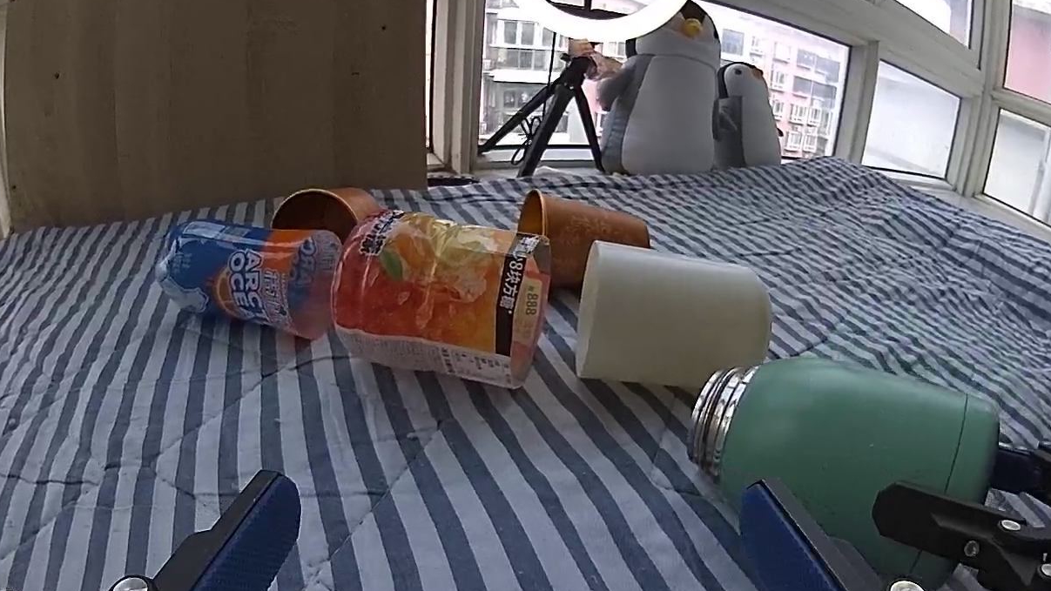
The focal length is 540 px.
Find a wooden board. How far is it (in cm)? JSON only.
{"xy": [223, 56], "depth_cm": 48.1}
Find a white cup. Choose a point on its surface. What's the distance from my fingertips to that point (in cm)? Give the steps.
Where the fingertips would meet: pixel (517, 455), depth ≈ 13.1 cm
White cup: pixel (671, 325), depth ≈ 25.2 cm
Ahead = object depth - fingertip depth = 25.2 - 13.1 = 12.1 cm
Right of the fingertips ≈ 7.4 cm
Down from the fingertips ≈ -3.0 cm
Distance = √(ahead² + right² + down²) = √(12.1² + 7.4² + (-3.0)²) = 14.5 cm
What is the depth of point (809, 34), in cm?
86.7
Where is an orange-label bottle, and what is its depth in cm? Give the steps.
Location: (441, 304)
Edges: (332, 276), (543, 314)
Size in pixels = √((543 - 332)² + (314 - 276)²) = 214 px
Real size ≈ 10.5 cm
Distance = focal length × real size / size in pixels = 540 × 10.5 / 214 = 26.5 cm
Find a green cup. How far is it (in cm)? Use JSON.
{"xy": [841, 465], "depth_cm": 14.3}
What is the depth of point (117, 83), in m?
0.438
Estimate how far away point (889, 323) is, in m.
0.369
